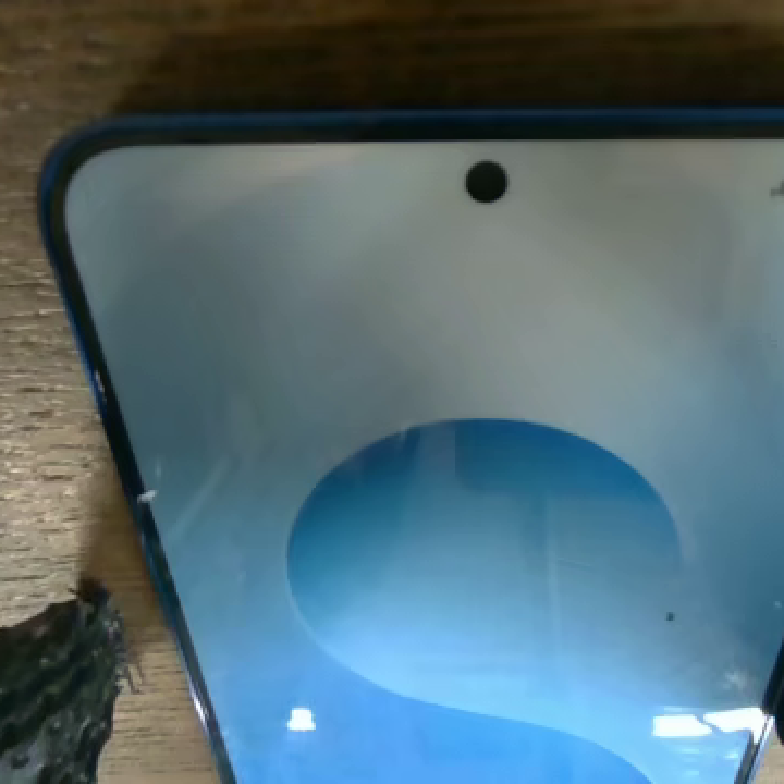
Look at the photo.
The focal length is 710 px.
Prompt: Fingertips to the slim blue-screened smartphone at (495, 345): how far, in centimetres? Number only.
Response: 5.0

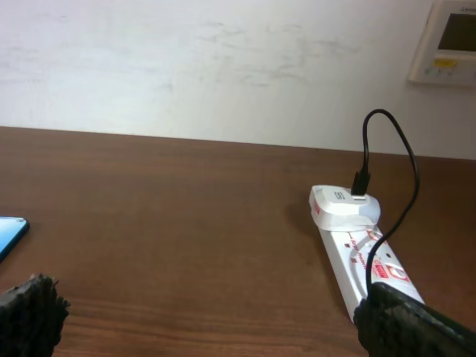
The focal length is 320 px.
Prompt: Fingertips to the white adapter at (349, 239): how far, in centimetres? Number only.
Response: 29.1

